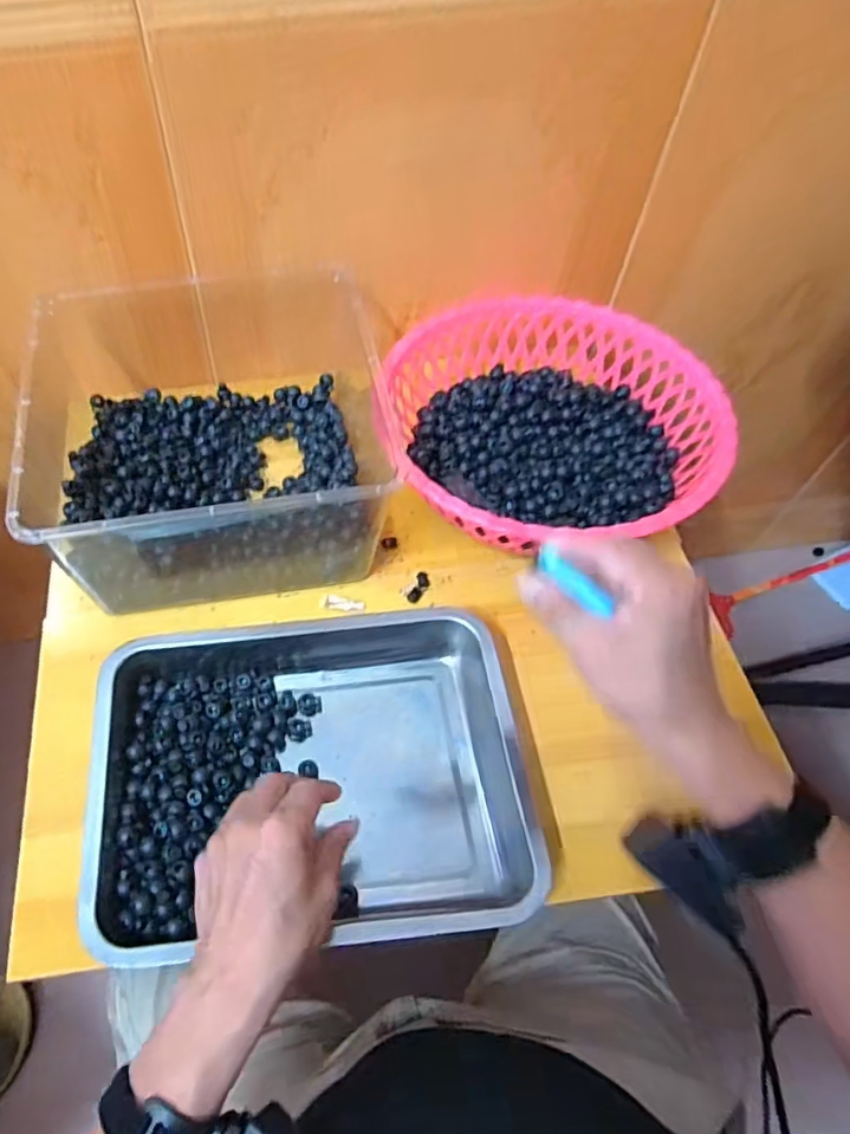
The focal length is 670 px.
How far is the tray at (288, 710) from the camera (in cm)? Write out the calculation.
Endpoints: (89, 792), (543, 792)
Real span ≈ 34.8 cm
Span in pixels = 543 − 89 = 454 px
Distance = focal length × real span / span in pixels = 670 × 34.8 / 454 = 51.4 cm
